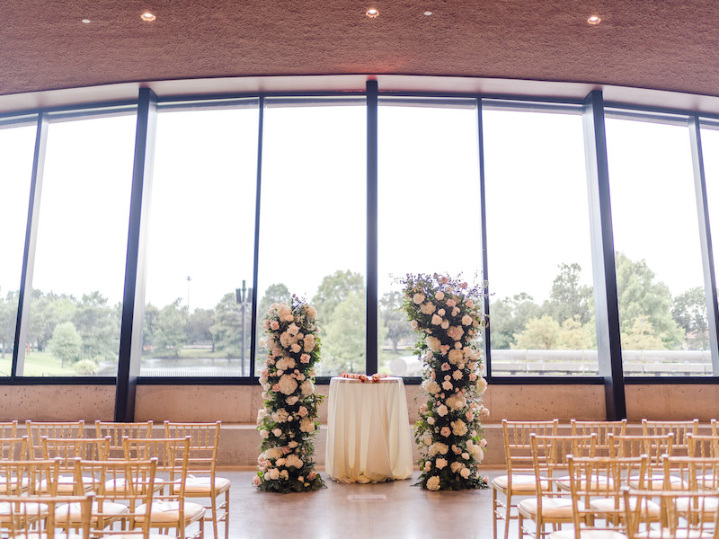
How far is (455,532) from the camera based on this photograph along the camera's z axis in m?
3.94

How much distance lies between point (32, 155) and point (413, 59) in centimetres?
531

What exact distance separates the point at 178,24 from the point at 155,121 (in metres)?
2.17

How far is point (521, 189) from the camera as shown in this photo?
24.6 feet

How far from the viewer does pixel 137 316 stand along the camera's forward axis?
23.5ft

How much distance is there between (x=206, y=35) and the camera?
6.07 metres

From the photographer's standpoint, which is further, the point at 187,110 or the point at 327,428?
the point at 187,110

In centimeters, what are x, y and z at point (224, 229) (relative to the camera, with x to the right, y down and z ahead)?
(-177, -52, 737)

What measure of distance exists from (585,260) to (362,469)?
13.6 feet

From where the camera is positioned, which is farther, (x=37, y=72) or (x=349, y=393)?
(x=37, y=72)

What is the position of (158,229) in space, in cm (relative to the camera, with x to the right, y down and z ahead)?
(-264, -53, 744)

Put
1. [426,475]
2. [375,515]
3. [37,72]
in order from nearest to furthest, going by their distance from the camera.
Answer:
[375,515], [426,475], [37,72]

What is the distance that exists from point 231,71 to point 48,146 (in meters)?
2.93

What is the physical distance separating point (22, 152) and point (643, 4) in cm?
784

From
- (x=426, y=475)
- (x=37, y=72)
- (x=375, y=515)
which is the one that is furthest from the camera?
(x=37, y=72)

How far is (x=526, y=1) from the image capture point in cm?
538

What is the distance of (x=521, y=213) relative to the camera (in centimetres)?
743

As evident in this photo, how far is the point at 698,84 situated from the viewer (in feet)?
22.6

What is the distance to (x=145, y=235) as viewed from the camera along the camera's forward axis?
7.36 meters

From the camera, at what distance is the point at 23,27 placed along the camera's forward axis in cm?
579

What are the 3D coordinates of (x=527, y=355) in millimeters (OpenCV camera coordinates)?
(2169, 1110, 7159)

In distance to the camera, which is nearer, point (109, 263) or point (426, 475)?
point (426, 475)

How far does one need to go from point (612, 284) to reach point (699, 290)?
4.51 feet
